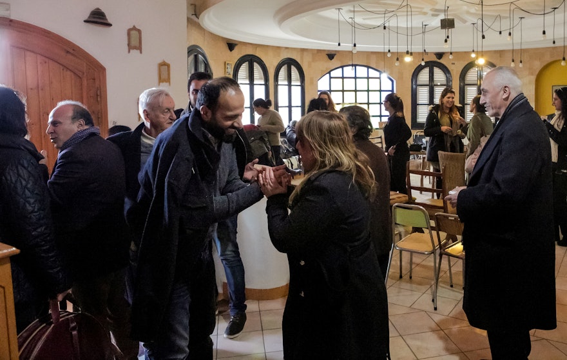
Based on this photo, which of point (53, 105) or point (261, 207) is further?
point (53, 105)

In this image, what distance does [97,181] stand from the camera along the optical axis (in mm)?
2441

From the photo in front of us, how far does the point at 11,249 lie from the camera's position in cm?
165

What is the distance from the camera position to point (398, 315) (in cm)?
368

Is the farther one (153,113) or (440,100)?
(440,100)

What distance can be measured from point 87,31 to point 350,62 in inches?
408

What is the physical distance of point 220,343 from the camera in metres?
3.23

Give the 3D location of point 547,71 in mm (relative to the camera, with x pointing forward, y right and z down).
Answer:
(14758, 7905, -3245)

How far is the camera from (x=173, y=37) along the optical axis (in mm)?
5957

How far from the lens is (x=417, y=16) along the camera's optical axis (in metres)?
11.7

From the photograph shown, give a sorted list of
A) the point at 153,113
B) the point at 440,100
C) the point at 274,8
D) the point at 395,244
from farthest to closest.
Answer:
the point at 274,8 > the point at 440,100 > the point at 395,244 > the point at 153,113

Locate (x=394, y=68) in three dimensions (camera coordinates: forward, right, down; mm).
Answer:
(14906, 3336, -3355)

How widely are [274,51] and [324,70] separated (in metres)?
1.91

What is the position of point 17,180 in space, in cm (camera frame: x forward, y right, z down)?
(199, -107, 0)

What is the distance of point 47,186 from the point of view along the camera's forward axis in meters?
2.37

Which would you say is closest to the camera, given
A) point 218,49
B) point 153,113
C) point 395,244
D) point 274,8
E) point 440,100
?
point 153,113

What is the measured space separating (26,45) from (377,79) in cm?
1173

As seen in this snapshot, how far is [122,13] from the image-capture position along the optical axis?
545 centimetres

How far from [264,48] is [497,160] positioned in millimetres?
10922

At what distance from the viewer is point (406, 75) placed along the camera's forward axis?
1505cm

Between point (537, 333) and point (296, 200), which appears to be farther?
point (537, 333)

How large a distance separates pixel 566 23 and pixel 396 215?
11.1 meters

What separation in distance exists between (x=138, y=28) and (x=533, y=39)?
39.4 feet
